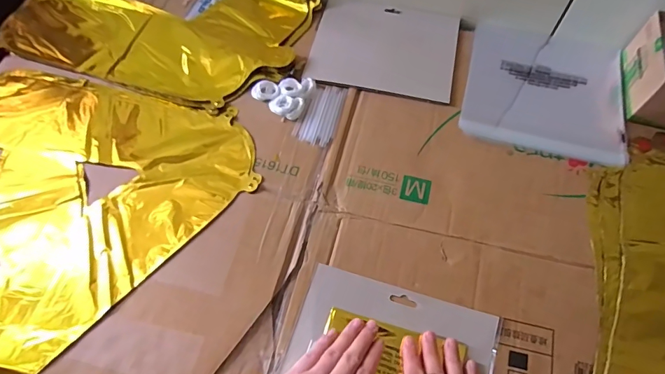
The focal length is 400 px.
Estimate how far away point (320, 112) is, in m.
0.50
